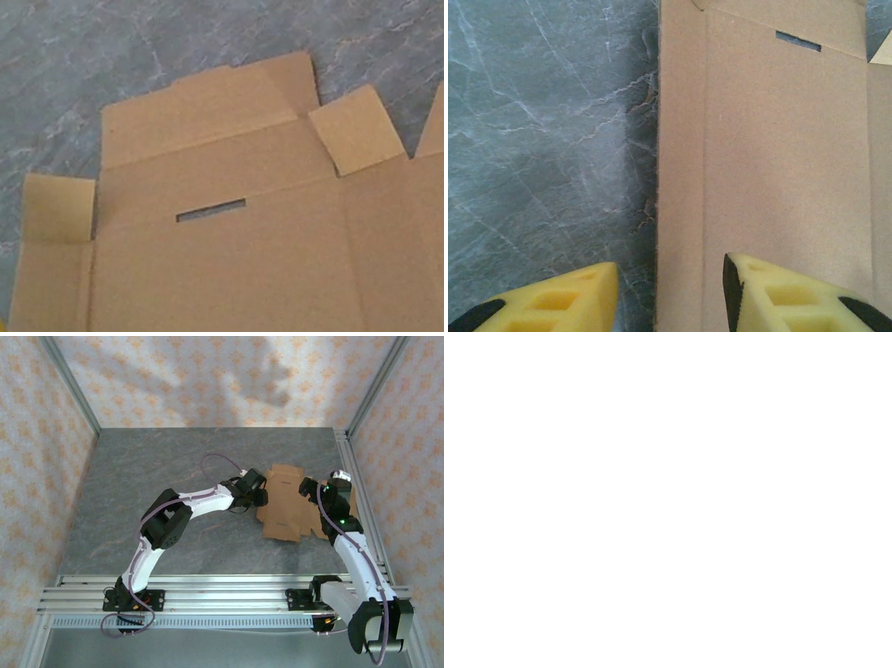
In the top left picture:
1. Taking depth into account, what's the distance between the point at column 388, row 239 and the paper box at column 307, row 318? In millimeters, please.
Best guess: 52 mm.
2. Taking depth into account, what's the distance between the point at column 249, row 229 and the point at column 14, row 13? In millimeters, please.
Best guess: 287 mm.
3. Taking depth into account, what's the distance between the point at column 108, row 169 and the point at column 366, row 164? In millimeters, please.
Best guess: 155 mm.
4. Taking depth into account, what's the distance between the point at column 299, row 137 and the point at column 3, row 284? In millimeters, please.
Best guess: 187 mm.
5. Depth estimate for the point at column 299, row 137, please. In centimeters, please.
About 32.1 cm from the camera.
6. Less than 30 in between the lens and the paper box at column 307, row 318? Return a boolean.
True
